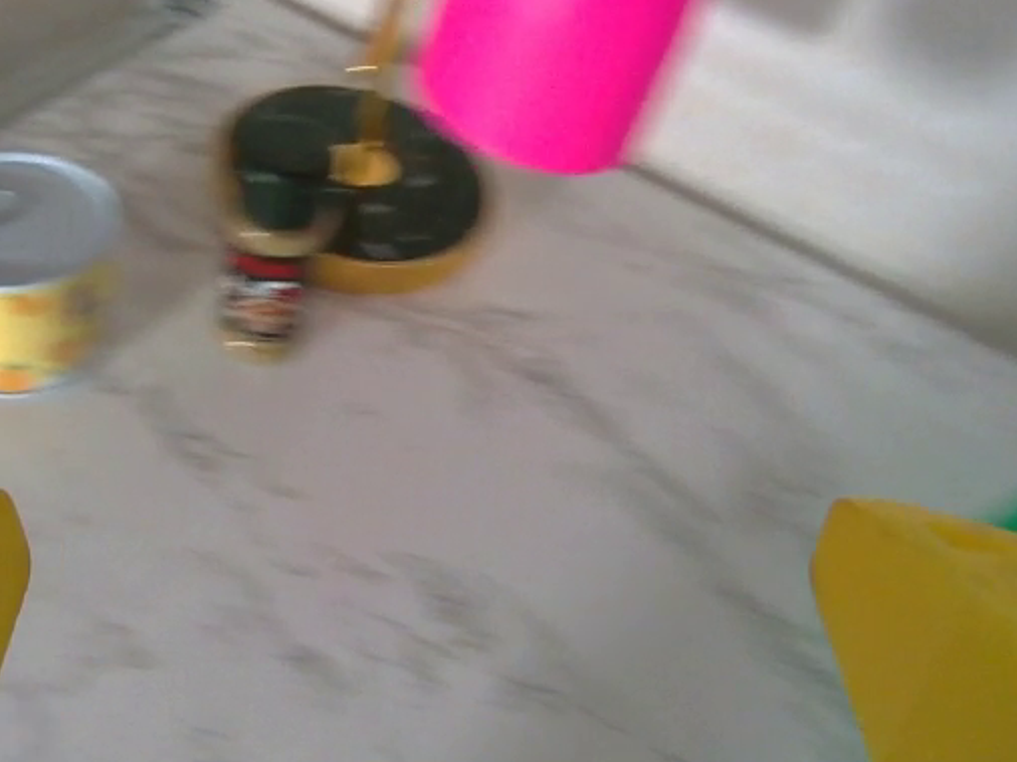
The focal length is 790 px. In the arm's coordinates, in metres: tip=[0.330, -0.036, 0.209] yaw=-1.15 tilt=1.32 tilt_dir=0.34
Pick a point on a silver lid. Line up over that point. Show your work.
Silver lid: at (5, 270)
Spot straight below the gripper: below the picture
Error right in the picture: about -0.112 m
Error up in the picture: about 0.151 m
Picture right, in the arm's axes = (cos(yaw), sin(yaw)) = (cos(-1.15), sin(-1.15)) = (0.408, -0.913)
Picture up, in the arm's axes = (-sin(yaw), cos(yaw)) = (0.913, 0.408)
Move = error right * picture right + error up * picture up = -0.112 * (0.408, -0.913) + 0.151 * (0.913, 0.408) = (0.092, 0.164) m
Target = tip + move = (0.330, -0.036) + (0.092, 0.164) = (0.422, 0.128) m
Distance to move = sqrt(0.092^2 + 0.164^2) = 0.188 m
Lined up before moving (within 0.02 m)? 0.188 >= 0.02, so no
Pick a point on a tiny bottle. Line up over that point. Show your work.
Tiny bottle: at (264, 296)
Spot straight below the gripper: below the picture
Error right in the picture: about -0.023 m
Error up in the picture: about 0.177 m
Picture right, in the arm's axes = (cos(yaw), sin(yaw)) = (cos(-1.15), sin(-1.15)) = (0.408, -0.913)
Picture up, in the arm's axes = (-sin(yaw), cos(yaw)) = (0.913, 0.408)
Move = error right * picture right + error up * picture up = -0.023 * (0.408, -0.913) + 0.177 * (0.913, 0.408) = (0.152, 0.093) m
Target = tip + move = (0.330, -0.036) + (0.152, 0.093) = (0.482, 0.057) m
Distance to move = sqrt(0.152^2 + 0.093^2) = 0.178 m
Lined up before moving (within 0.02 m)? 0.178 >= 0.02, so no
